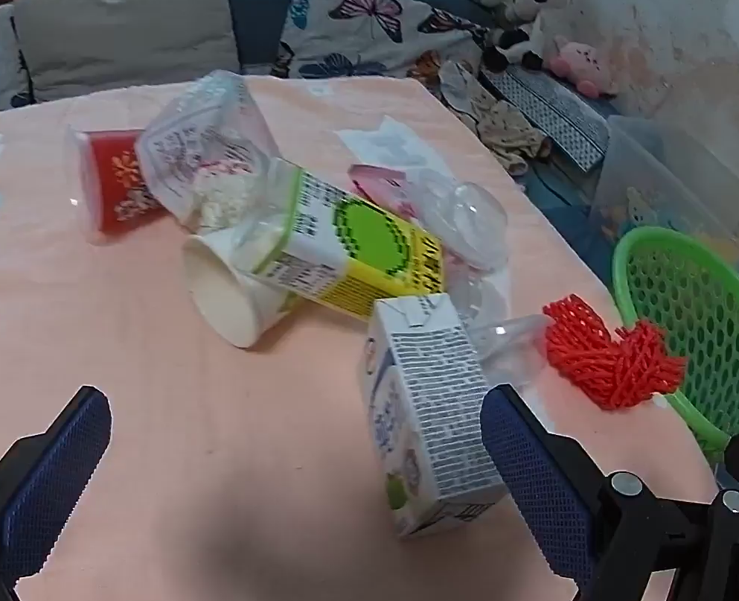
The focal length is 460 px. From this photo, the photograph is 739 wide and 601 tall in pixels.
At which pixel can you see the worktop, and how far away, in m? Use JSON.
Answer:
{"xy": [10, 306], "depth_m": 0.252}

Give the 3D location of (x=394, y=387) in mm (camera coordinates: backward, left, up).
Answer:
(-205, -12, -39)

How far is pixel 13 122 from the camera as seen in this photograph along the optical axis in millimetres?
423

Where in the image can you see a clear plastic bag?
[208, 145]

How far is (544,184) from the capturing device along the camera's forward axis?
42.09 inches

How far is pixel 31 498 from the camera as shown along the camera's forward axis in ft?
0.197

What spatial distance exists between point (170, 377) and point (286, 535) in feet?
0.370

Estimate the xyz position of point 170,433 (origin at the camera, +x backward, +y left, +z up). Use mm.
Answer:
(-222, 104, -74)

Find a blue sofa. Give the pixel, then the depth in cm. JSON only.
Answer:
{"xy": [260, 11], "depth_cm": 105.3}

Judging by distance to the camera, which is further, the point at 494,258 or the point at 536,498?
the point at 494,258

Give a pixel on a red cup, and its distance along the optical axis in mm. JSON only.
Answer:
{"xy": [112, 186], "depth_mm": 280}

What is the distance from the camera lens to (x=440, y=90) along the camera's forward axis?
112.6 cm

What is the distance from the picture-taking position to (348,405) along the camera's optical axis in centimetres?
25.7

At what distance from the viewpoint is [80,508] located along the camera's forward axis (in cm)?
18.1

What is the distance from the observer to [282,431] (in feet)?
0.780

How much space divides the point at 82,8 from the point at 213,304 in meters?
1.096

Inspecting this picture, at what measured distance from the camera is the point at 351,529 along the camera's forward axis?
0.680ft

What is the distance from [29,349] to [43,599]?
0.529ft

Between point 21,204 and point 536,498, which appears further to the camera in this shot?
point 21,204

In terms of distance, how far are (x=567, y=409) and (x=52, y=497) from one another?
0.928 ft

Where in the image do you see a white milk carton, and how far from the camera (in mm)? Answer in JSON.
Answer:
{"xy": [431, 415], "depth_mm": 186}

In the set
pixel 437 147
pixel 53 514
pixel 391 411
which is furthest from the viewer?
pixel 437 147

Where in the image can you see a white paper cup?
(236, 302)
